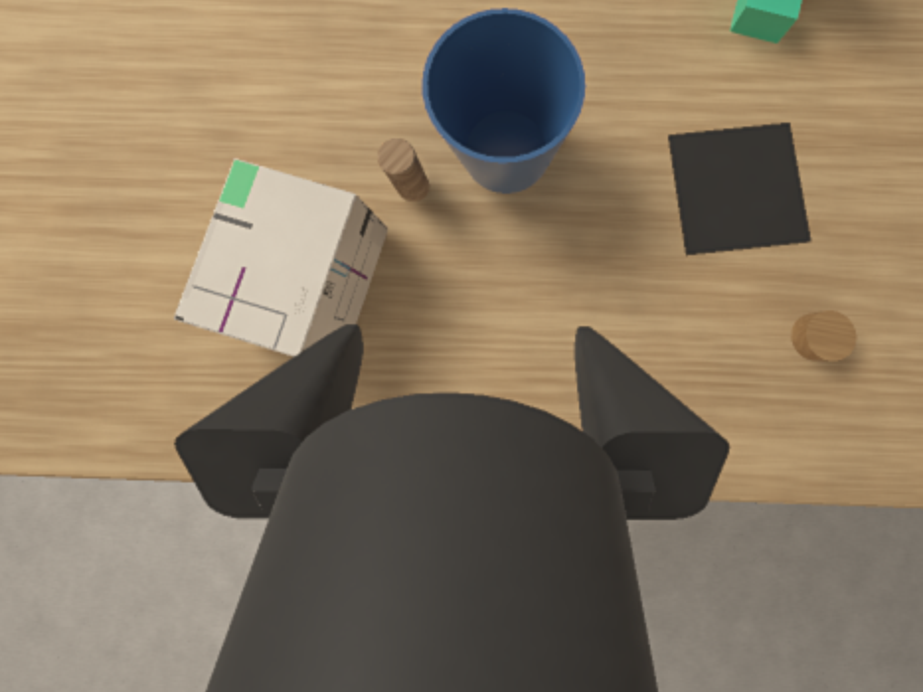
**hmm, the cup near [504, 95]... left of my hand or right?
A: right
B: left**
A: right

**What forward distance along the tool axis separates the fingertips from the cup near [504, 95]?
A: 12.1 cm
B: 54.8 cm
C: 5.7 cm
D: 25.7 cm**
D: 25.7 cm

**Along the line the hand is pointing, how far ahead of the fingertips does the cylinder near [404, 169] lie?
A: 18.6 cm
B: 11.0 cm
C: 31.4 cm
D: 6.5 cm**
A: 18.6 cm

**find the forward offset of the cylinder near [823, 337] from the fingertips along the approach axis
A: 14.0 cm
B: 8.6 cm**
A: 14.0 cm

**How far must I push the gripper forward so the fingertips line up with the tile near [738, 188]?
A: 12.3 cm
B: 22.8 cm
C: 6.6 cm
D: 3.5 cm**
B: 22.8 cm

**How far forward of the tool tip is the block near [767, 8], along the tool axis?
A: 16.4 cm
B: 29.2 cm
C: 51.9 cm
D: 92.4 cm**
B: 29.2 cm

